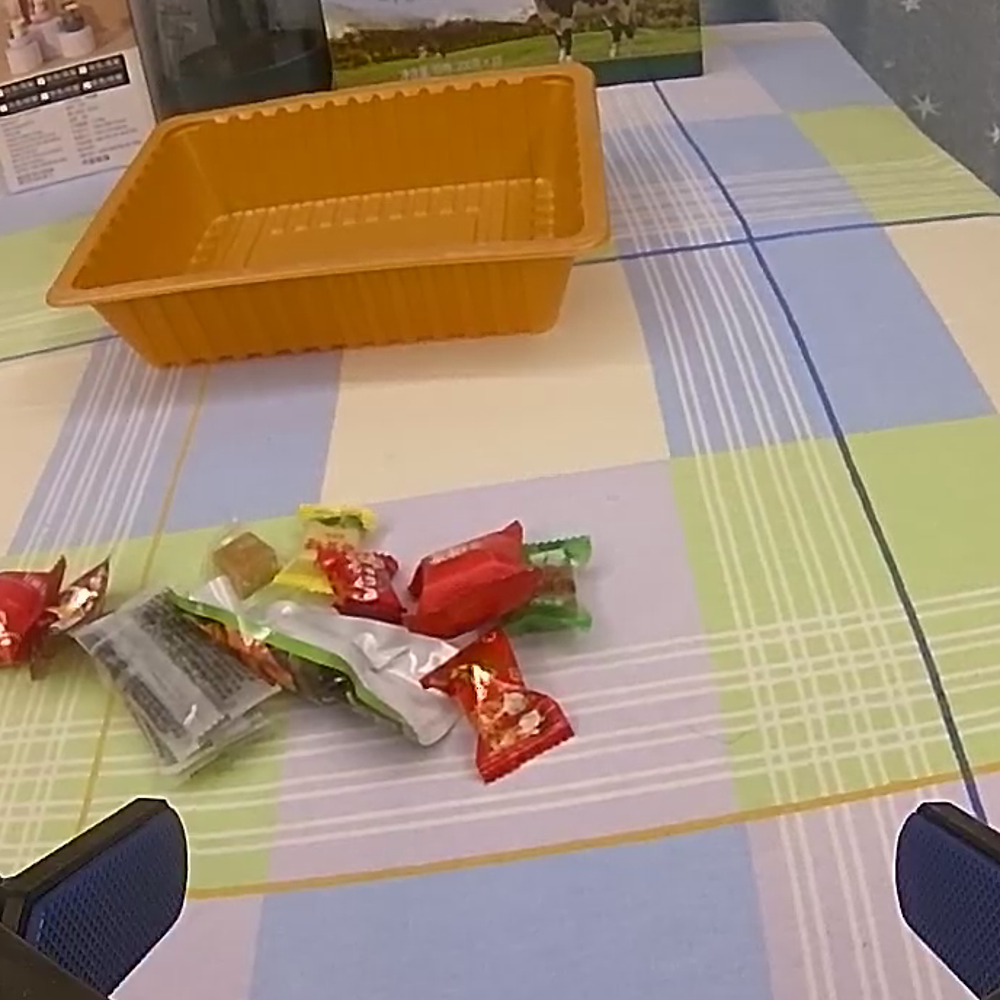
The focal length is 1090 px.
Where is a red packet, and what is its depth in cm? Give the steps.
Pixel: (516, 723)
Opposite edges: (464, 649), (530, 758)
Size in the image = sqrt((530 - 464)^2 + (758 - 649)^2) = 127 px
Real size ≈ 4.3 cm
Depth = focal length * real size / size in the image = 1090 * 4.3 / 127 = 36.9 cm
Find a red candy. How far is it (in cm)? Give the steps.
Pixel: (468, 585)
Opposite edges: (411, 608), (530, 562)
Size in the image = sqrt((530 - 411)^2 + (608 - 562)^2) = 128 px
Real size ≈ 4.2 cm
Depth = focal length * real size / size in the image = 1090 * 4.2 / 128 = 35.8 cm
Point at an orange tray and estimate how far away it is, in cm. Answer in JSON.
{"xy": [396, 211], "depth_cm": 62.7}
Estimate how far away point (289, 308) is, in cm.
50.1
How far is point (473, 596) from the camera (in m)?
0.357
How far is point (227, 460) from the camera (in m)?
0.481
